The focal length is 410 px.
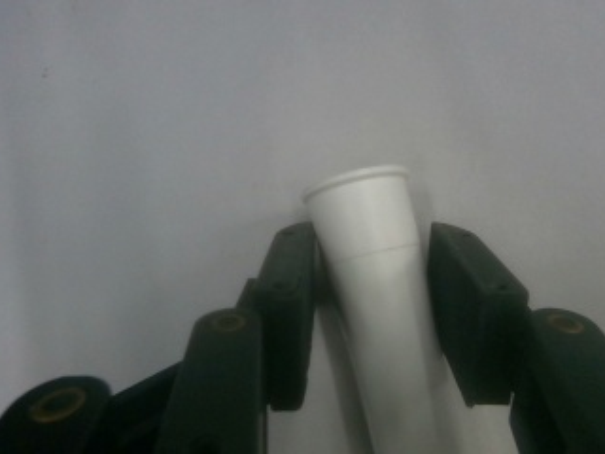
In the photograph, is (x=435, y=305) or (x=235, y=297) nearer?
(x=435, y=305)

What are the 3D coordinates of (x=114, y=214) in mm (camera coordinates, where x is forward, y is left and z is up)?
(121, 53, 4)

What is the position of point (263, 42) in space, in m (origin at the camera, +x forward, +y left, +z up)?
(0.126, 0.012, 0.056)

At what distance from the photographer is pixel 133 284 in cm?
11.8

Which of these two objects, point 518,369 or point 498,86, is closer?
point 518,369

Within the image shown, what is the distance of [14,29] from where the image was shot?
0.132 meters

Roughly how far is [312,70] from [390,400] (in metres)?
0.093

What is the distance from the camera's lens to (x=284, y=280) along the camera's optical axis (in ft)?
0.232

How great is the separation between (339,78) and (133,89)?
0.062 meters

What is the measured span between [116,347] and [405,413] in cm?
8.0

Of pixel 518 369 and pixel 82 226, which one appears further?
pixel 82 226

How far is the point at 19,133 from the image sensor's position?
0.127m

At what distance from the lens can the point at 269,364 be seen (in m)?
0.068

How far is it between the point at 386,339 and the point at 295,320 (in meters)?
0.021

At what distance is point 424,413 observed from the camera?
76mm

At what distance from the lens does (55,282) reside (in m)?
0.119

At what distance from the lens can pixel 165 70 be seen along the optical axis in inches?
5.00

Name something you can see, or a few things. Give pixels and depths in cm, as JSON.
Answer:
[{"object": "white marker", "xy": [375, 275], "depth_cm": 7.8}]
